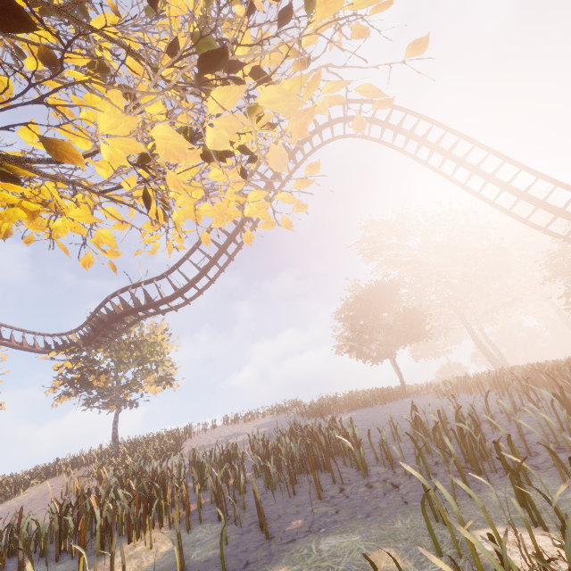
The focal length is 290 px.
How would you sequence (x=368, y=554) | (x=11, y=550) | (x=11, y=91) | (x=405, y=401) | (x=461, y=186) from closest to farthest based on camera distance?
(x=368, y=554) < (x=11, y=91) < (x=11, y=550) < (x=461, y=186) < (x=405, y=401)

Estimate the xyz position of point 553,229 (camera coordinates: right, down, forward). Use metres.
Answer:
(45.75, -9.52, 48.72)

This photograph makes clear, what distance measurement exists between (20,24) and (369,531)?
23.9 ft

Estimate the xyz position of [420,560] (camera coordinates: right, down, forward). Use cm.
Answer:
(174, 355, 369)

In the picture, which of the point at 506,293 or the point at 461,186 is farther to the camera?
the point at 506,293

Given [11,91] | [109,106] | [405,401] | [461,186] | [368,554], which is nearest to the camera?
[109,106]

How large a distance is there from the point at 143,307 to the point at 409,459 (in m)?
14.2

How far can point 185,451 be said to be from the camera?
66.0 feet

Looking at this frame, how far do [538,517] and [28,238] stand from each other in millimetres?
11536

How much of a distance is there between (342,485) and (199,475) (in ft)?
18.5

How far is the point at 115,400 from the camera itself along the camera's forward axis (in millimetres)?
21781

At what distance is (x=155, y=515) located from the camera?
27.7 feet

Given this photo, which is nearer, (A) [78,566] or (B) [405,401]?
(A) [78,566]

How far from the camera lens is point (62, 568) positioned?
20.8 ft

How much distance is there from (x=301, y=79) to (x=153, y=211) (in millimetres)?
2893

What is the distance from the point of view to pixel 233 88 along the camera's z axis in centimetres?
355

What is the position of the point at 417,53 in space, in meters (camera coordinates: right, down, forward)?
(2.25, -3.94, 4.84)

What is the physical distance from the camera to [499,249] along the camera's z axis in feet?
106

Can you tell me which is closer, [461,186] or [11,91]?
[11,91]

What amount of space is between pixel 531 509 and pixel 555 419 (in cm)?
506

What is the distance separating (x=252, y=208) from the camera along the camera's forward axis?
19.1 ft

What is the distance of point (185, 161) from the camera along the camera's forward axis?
372cm

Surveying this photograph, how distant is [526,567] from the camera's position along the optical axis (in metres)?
3.16
